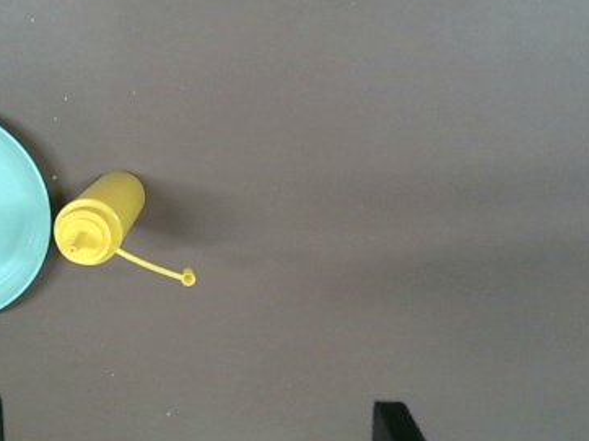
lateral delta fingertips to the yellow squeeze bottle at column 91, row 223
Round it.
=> 8 cm to the left
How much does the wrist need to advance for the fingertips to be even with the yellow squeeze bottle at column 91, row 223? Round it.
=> about 26 cm
